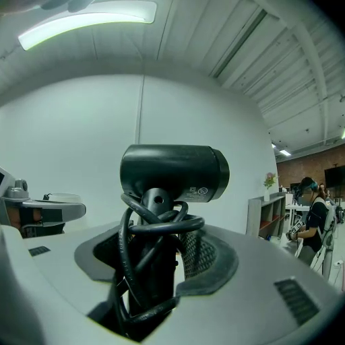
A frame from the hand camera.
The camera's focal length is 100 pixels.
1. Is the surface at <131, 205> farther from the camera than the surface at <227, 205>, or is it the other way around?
The surface at <227, 205>
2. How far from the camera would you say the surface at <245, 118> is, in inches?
43.1 in
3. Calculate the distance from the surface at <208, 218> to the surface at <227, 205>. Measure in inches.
8.1 in
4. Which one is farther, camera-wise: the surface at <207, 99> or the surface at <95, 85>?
The surface at <207, 99>
